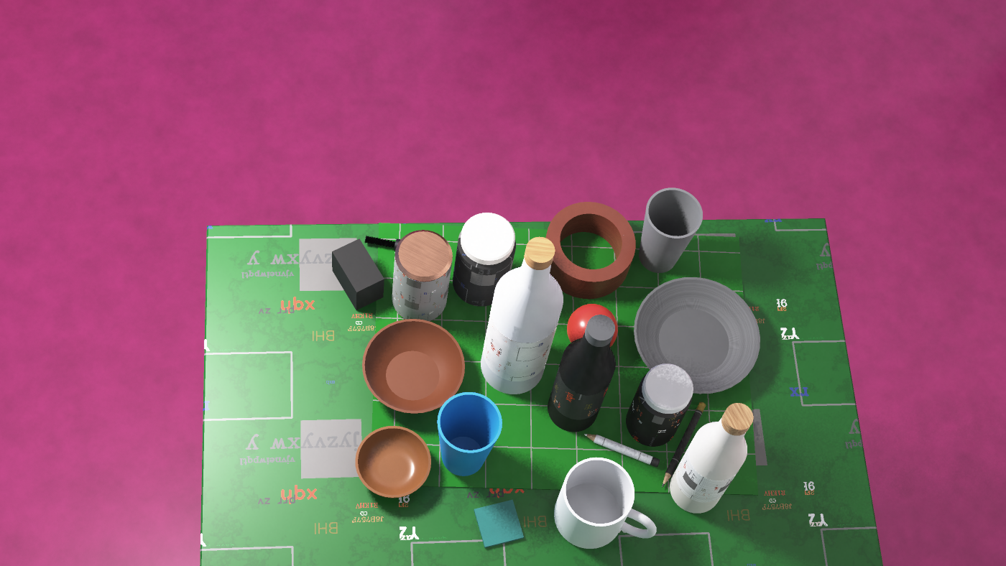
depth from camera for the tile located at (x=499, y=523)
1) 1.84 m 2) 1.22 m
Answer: 1) 1.84 m
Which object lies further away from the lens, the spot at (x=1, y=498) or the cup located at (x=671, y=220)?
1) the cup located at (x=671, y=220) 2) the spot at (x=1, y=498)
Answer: 2) the spot at (x=1, y=498)
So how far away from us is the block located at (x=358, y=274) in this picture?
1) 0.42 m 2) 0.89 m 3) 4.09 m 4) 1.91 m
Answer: 4) 1.91 m
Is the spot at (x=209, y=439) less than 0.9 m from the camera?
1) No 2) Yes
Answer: 1) No
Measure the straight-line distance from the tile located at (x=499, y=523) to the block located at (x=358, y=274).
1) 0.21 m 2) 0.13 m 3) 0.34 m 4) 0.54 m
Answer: 3) 0.34 m
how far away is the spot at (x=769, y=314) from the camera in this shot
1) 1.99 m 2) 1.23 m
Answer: 1) 1.99 m
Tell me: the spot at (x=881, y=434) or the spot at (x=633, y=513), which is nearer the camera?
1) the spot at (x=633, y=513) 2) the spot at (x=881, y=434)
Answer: 1) the spot at (x=633, y=513)
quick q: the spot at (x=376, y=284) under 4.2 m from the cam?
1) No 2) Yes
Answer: 2) Yes
